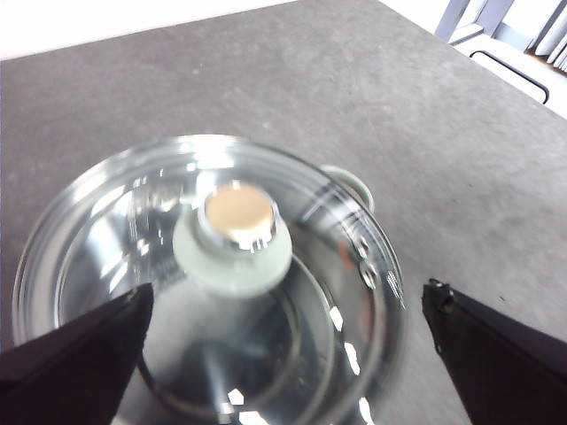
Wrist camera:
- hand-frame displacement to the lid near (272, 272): 0.4 in to the left, 1.7 in down and 3.7 in forward
